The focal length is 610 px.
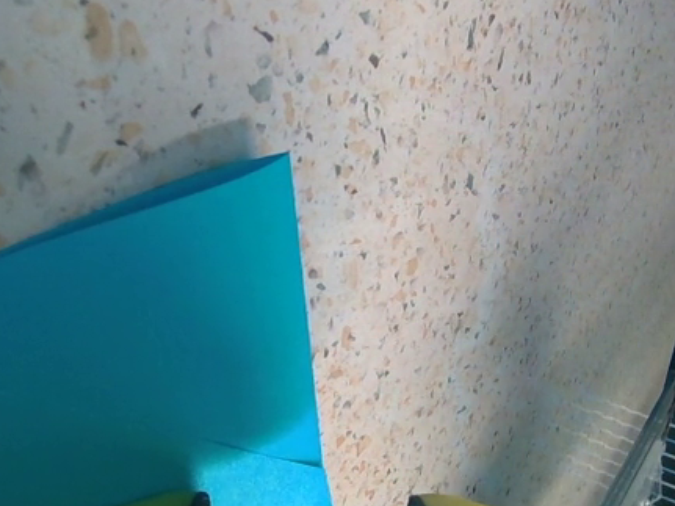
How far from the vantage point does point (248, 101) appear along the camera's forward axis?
86 mm

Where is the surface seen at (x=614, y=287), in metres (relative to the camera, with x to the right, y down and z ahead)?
(0.129, 0.017, 0.292)

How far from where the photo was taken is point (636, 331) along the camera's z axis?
0.37m

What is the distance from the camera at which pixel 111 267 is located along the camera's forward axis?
0.07m

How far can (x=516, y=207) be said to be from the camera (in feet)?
0.57

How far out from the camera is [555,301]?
223 millimetres

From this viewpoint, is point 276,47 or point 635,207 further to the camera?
point 635,207

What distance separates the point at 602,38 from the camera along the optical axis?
0.20 meters

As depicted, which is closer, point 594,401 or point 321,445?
point 321,445

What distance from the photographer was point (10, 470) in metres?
0.07

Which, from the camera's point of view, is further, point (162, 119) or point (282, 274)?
point (282, 274)

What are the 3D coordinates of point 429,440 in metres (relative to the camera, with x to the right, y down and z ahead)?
(0.025, 0.051, 0.163)

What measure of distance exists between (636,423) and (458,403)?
14.23 inches

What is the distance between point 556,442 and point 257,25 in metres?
0.25

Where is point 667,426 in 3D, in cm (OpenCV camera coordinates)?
(31.2, 16.5, 58.2)

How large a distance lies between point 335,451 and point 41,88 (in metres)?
0.09

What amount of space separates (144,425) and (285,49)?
0.186 feet

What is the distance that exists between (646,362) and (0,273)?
445 mm

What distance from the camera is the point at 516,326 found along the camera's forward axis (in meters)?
0.20

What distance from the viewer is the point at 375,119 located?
0.365 feet

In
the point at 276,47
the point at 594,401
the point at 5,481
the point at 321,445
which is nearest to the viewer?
the point at 5,481

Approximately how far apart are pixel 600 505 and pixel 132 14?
18.31 inches

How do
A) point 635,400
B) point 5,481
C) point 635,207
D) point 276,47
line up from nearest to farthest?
point 5,481 → point 276,47 → point 635,207 → point 635,400
